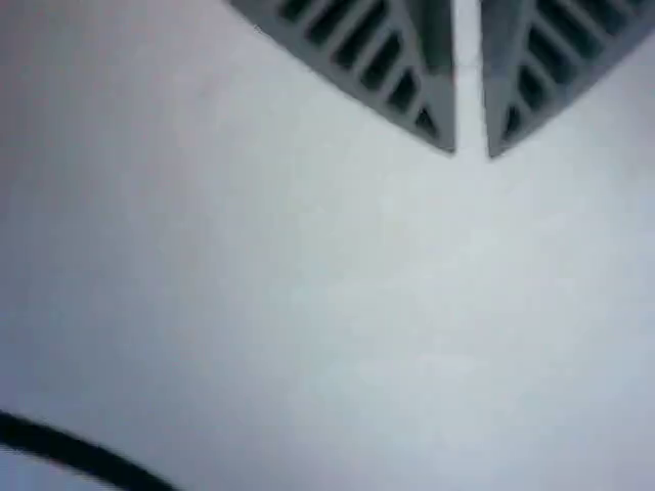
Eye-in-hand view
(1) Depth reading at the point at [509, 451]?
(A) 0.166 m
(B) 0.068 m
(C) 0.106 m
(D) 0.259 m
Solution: (A) 0.166 m
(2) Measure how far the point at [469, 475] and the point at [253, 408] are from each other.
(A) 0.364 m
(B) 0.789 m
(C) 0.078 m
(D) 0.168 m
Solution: (C) 0.078 m
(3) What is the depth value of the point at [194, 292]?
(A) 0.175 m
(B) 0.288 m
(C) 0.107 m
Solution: (A) 0.175 m
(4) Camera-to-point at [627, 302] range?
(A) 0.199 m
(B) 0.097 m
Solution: (A) 0.199 m
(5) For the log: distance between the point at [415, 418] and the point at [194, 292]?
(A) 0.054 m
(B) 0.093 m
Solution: (B) 0.093 m
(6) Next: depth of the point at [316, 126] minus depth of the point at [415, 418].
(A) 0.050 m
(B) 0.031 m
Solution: (A) 0.050 m
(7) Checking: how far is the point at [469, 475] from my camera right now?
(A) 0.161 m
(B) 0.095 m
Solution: (A) 0.161 m
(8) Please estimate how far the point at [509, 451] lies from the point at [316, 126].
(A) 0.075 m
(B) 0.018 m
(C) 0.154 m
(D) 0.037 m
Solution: (C) 0.154 m
